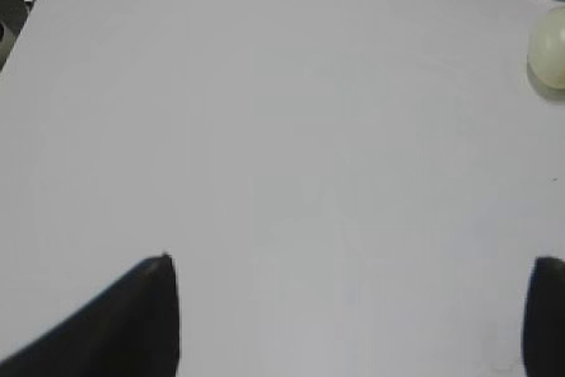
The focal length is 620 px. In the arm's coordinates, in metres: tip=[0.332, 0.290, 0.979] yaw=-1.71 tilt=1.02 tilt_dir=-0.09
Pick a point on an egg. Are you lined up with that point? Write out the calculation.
Egg: pixel (564, 47)
Spot straight below the gripper: below the image
Offset right in the image: about 0.126 m
Offset up in the image: about 0.239 m
Image right, in the arm's axes = (cos(yaw), sin(yaw)) = (cos(-1.71), sin(-1.71)) = (-0.139, -0.990)
Image up, in the arm's axes = (-sin(yaw), cos(yaw)) = (0.990, -0.139)
Move = offset right * image right + offset up * image up = 0.126 * (-0.139, -0.990) + 0.239 * (0.990, -0.139) = (0.219, -0.158) m
Goal = tip + move = (0.332, 0.290) + (0.219, -0.158) = (0.551, 0.132) m
Distance to move = sqrt(0.219^2 + (-0.158)^2) = 0.270 m
Lined up (within 0.02 m)? 0.270 >= 0.02, so no
